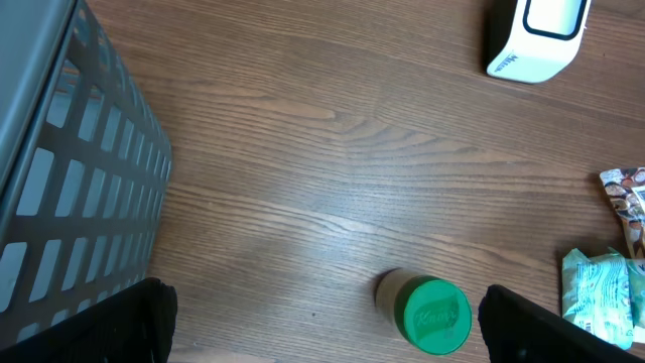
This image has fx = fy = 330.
Q: Relative to where the hand is now, is the grey grid basket near [86, 162] left or right? Tell me briefly.
A: Left, as far as I can tell.
Q: How far forward of the tool tip is the grey grid basket near [86, 162], along the tool axis? Tell me briefly.
A: The grey grid basket near [86, 162]: 72 millimetres.
